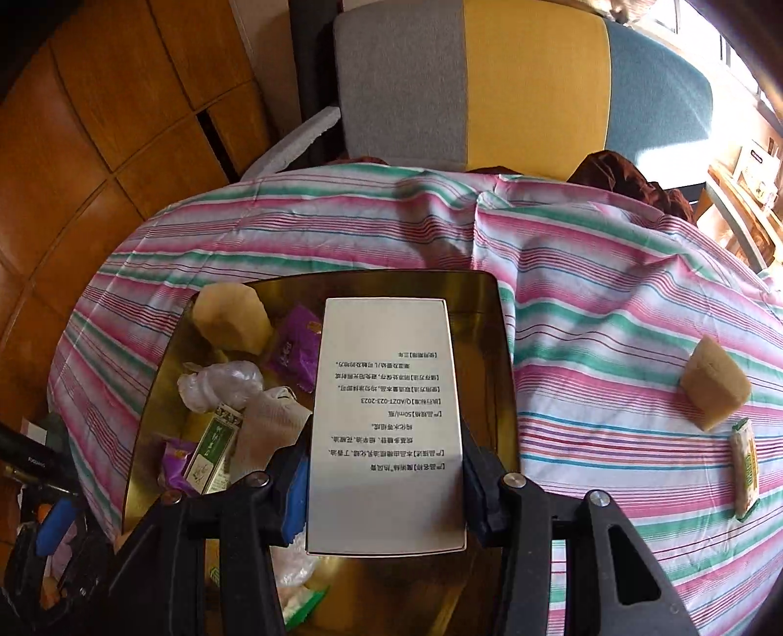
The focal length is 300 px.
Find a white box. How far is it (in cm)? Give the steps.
Location: (387, 420)
Edges: (311, 427), (462, 427)
Apparent span = 462 − 311 = 151 px
Real span ≈ 5.0 cm
Depth = focal length × real span / apparent span = 300 × 5.0 / 151 = 9.9 cm
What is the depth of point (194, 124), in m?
0.665
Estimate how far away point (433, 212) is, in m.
0.289
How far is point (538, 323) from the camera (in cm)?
22.5
